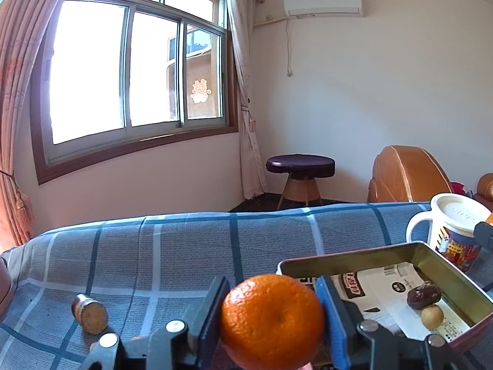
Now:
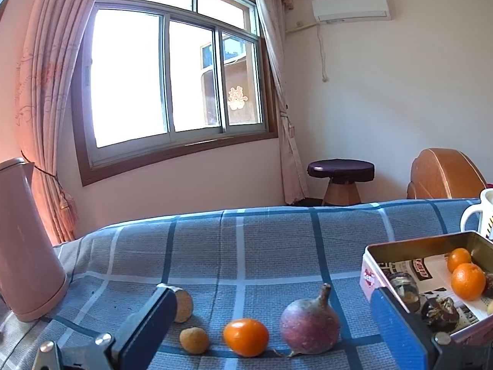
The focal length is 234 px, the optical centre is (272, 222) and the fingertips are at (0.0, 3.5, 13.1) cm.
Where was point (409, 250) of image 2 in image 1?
[339, 262]
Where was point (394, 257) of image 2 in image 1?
[320, 271]
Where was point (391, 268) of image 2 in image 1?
[315, 283]
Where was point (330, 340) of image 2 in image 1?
[227, 364]
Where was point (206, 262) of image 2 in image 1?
[125, 271]
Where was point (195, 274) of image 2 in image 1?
[115, 284]
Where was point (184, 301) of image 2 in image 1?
[98, 313]
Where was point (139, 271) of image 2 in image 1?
[68, 279]
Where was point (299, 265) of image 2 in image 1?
[213, 277]
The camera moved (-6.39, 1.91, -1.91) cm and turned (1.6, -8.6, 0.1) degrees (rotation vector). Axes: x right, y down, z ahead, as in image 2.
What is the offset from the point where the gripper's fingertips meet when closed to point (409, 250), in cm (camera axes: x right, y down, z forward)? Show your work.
Same point in image 1: (339, 262)
Lens distortion: too large to triangulate
Depth by eye ≈ 25.8 cm
Right of the camera ≈ 17.3 cm
Down from the camera ≈ 3.5 cm
From the fingertips = (right, down, depth) - fingertips = (17.3, 3.5, 25.8) - (0.0, 3.5, 13.1) = (17.3, 0.0, 12.7) cm
Would the fingertips close on that exact spot? no
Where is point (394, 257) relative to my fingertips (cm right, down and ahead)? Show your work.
Same point in image 1: (320, 271)
Lens distortion: too large to triangulate
Depth by eye ≈ 26.3 cm
Right of the camera ≈ 15.3 cm
Down from the camera ≈ 4.4 cm
From the fingertips = (right, down, depth) - fingertips = (15.3, 4.4, 26.3) - (0.0, 3.5, 13.1) = (15.3, 0.9, 13.2) cm
Would the fingertips close on that exact spot? no
